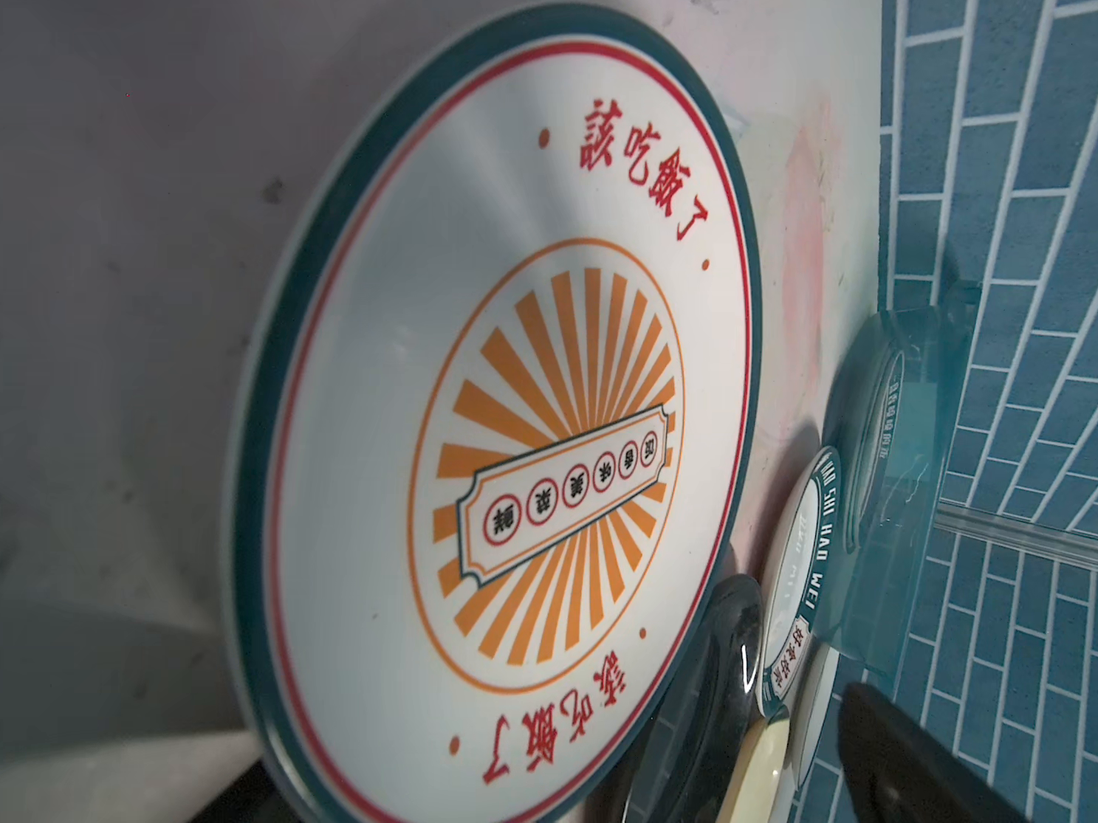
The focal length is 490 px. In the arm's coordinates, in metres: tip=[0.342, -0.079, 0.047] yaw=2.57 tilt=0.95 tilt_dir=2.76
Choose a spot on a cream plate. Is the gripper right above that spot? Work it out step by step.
Cream plate: pixel (496, 412)
Where the gripper would land: (474, 635)
Error right in the picture ≈ 0.012 m
Error up in the picture ≈ 0.046 m
Picture right, in the arm's axes = (cos(yaw), sin(yaw)) = (cos(2.57), sin(2.57)) = (-0.841, 0.541)
Picture up, in the arm's axes = (-sin(yaw), cos(yaw)) = (-0.541, -0.841)
Move = error right · picture right + error up · picture up = 0.012 · (-0.841, 0.541) + 0.046 · (-0.541, -0.841) = (-0.035, -0.032) m
Target = tip + move = (0.342, -0.079) + (-0.035, -0.032) = (0.307, -0.111) m
Length of the move = √((-0.035)² + (-0.032)²) = 0.047 m
Lined up (within 0.02 m)? 0.047 ≥ 0.02, so no
